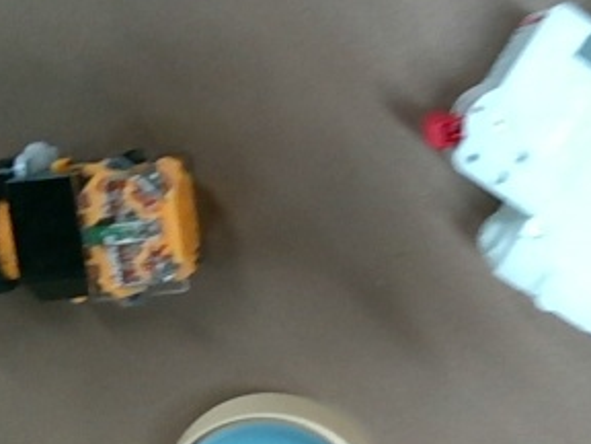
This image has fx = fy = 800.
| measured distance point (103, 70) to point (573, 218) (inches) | 5.1 |
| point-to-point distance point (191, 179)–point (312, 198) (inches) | 1.3 |
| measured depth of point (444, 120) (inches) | 7.2 |
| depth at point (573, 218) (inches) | 7.1 |
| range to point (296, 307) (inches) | 8.9 |
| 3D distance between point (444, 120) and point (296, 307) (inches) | 2.9 |
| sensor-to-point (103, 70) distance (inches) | 8.7 |
